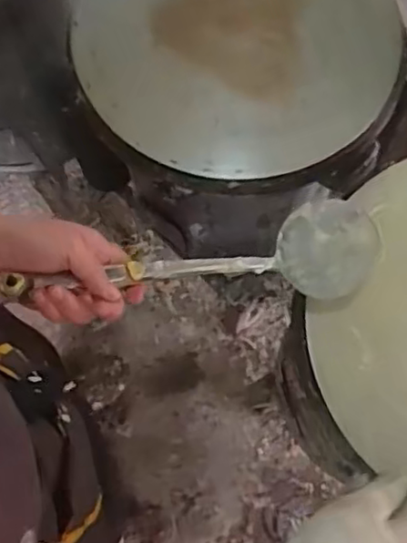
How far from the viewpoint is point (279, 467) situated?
140.7 centimetres

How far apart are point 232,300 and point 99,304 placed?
0.761 metres

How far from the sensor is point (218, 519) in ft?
4.573

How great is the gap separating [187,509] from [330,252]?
94.3cm

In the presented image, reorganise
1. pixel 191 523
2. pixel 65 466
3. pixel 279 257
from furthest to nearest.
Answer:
pixel 191 523 → pixel 279 257 → pixel 65 466

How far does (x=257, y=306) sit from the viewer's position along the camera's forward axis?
1.499 m

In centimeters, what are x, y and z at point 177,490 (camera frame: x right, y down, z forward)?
(-5.6, 46.9, 142.4)

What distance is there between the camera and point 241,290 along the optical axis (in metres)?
1.234

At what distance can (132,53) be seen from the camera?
772mm

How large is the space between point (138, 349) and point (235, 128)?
0.856 metres

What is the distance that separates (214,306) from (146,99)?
0.832 m

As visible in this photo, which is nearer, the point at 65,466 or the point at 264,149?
the point at 65,466

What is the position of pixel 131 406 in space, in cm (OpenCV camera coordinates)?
(-15.7, 29.4, 144.1)

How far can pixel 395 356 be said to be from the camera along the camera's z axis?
0.666 meters

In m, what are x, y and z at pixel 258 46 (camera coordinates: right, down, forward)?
(0.066, -0.273, 0.765)

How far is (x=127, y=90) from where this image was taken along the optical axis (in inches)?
29.40

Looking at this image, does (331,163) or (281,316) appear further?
(281,316)

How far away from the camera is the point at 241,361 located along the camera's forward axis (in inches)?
57.67

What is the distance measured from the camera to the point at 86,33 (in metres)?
0.782

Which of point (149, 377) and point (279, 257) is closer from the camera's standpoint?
point (279, 257)

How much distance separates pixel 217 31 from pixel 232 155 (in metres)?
0.167

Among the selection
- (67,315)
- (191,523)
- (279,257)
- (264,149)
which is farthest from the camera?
(191,523)

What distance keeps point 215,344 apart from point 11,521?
3.791 feet
